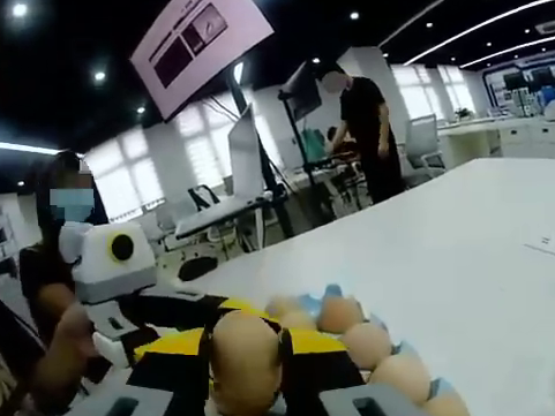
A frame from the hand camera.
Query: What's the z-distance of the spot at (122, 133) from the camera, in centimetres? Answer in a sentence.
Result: In camera coordinates, the spot at (122, 133) has a depth of 380.9 centimetres.
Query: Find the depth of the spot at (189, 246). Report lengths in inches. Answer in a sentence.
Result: The range from the camera to the spot at (189, 246) is 153.4 inches.
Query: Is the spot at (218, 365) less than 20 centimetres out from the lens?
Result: yes
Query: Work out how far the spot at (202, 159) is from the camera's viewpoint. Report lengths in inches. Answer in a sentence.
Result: The camera is separated from the spot at (202, 159) by 165.7 inches.
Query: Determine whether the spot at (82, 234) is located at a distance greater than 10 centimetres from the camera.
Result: yes
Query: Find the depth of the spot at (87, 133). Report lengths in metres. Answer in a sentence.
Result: In this image, the depth of the spot at (87, 133) is roughly 3.286 metres.
